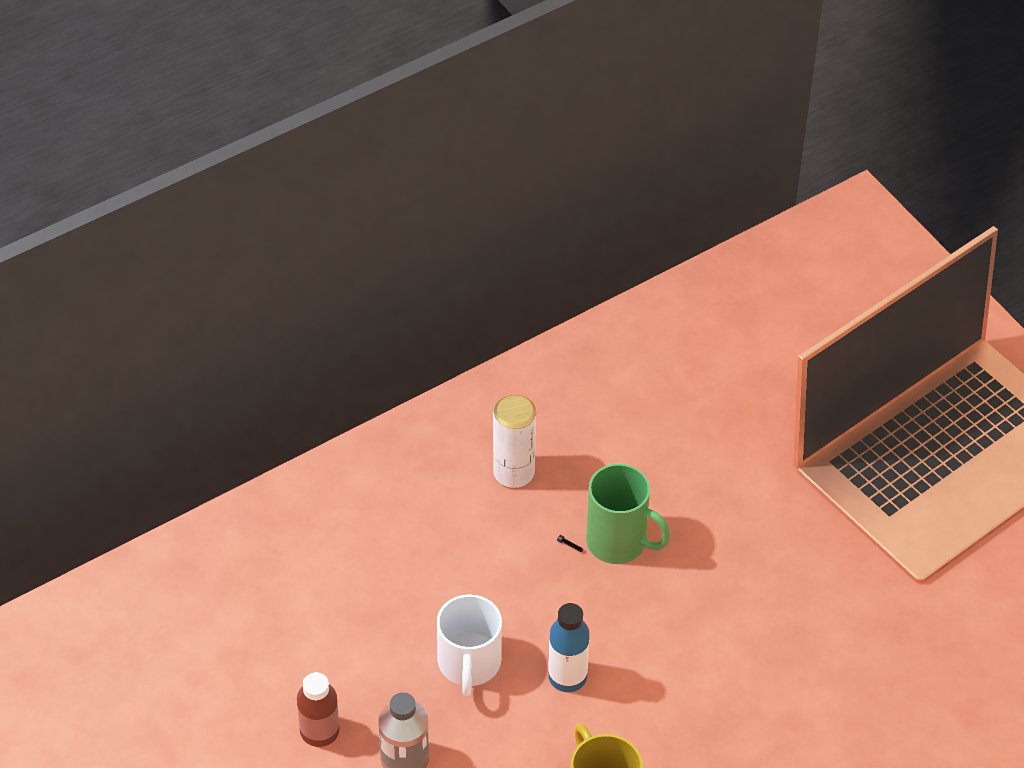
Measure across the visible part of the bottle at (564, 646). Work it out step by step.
Real span ≈ 4.6 cm
Opposite edges: (549, 646), (588, 648)
Apparent span = √((588 - 549)² + (648 - 646)²) = 39 px
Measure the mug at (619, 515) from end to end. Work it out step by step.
Real span ≈ 12.3 cm
Opposite edges: (601, 468), (636, 557)
Apparent span = √((636 - 601)² + (557 - 468)²) = 96 px
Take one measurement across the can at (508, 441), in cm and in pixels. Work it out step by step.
Real span ≈ 5.2 cm
Opposite edges: (494, 441), (535, 441)
Apparent span = 535 - 494 = 41 px
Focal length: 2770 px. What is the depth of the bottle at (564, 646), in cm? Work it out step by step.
Depth = focal length · real span / apparent span = 2770 · 4.6 / 39 = 326.7 cm
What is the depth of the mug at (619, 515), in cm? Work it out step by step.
Depth = focal length · real span / apparent span = 2770 · 12.3 / 96 = 354.9 cm
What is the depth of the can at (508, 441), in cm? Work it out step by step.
Depth = focal length · real span / apparent span = 2770 · 5.2 / 41 = 351.3 cm
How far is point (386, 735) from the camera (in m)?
3.224
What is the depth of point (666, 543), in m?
3.438
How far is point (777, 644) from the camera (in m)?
3.408
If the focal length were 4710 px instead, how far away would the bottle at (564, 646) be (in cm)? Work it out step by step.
Depth = focal length · real span / apparent span = 4710 · 4.6 / 39 = 555.5 cm
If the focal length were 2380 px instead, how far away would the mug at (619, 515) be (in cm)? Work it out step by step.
Depth = focal length · real span / apparent span = 2380 · 12.3 / 96 = 304.9 cm
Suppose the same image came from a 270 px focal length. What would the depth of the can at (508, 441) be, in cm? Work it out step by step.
Depth = focal length · real span / apparent span = 270 · 5.2 / 41 = 34.2 cm
